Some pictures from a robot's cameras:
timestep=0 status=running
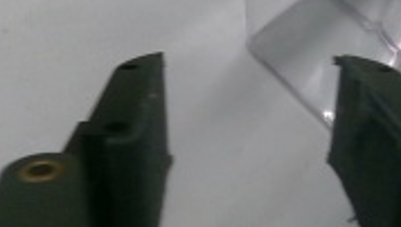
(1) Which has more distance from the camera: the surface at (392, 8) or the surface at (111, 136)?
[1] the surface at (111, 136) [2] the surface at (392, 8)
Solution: 2
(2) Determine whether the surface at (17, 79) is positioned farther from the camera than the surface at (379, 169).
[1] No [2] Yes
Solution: 2
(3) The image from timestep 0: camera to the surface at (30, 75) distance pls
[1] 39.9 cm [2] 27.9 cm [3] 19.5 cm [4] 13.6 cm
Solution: 3
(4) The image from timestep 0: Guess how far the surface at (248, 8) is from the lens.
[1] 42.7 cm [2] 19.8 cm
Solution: 2
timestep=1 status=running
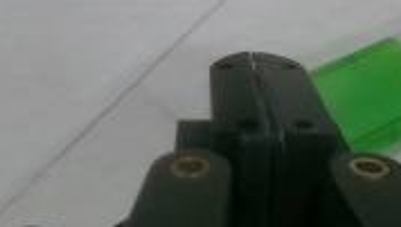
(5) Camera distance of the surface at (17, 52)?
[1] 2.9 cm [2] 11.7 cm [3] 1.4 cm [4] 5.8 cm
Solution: 2
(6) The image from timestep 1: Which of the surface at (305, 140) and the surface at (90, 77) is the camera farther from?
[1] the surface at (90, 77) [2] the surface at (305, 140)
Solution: 1
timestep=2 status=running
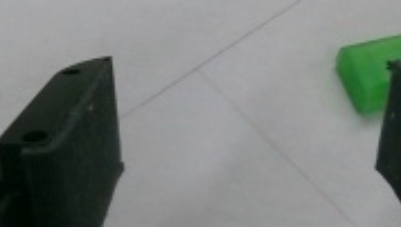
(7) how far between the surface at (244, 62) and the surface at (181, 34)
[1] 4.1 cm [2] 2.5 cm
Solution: 2
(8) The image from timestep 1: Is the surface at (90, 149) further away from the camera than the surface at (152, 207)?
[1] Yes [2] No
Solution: 1
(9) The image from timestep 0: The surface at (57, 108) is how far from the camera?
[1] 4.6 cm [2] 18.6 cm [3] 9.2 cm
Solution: 2
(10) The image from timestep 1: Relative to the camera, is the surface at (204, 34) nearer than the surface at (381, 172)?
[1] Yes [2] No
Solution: 2
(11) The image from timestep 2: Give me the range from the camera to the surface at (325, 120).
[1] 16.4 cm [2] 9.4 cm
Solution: 1
